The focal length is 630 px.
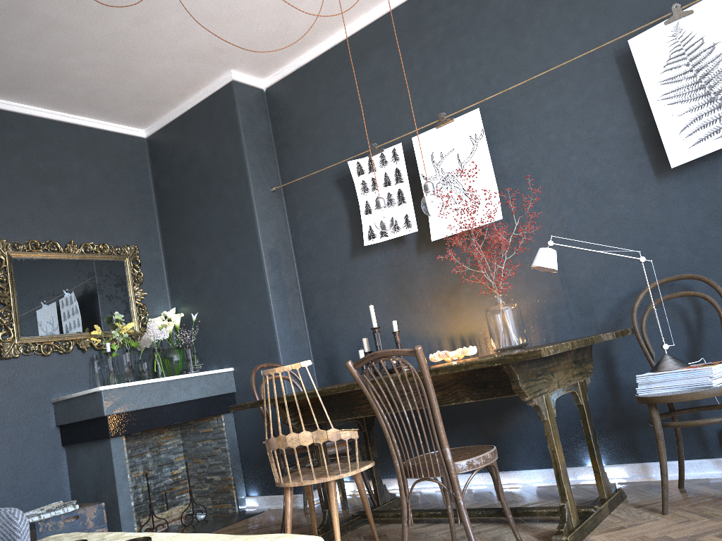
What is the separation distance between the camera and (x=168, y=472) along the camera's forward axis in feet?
14.7

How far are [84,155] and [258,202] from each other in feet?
4.65

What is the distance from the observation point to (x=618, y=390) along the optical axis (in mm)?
3094

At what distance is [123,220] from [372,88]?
215 centimetres

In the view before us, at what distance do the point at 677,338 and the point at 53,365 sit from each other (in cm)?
368

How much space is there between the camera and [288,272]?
4.38 m

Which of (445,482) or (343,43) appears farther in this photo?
(343,43)

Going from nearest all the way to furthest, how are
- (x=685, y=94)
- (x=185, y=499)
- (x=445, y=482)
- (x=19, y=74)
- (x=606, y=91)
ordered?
(x=445, y=482) → (x=685, y=94) → (x=606, y=91) → (x=19, y=74) → (x=185, y=499)

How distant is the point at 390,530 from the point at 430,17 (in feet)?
9.51

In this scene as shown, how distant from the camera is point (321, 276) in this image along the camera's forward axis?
4.31 meters

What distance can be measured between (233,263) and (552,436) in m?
2.70

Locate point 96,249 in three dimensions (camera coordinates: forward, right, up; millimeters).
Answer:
(4463, -1890, 220)

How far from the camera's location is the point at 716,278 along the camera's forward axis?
283cm

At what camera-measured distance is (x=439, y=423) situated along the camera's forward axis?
6.86 feet

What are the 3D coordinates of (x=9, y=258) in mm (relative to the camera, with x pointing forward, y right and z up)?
(3989, -2242, 138)

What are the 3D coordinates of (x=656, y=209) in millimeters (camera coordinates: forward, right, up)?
(2985, 1412, 339)

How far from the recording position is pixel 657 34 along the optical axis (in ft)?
9.49

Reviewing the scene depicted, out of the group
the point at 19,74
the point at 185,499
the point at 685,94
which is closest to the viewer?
the point at 685,94

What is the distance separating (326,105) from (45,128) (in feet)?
6.59

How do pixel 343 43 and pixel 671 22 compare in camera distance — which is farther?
pixel 343 43

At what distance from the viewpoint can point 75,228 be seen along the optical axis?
14.5 feet

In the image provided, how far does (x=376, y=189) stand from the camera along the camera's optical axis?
390cm

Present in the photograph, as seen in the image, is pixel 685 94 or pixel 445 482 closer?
pixel 445 482
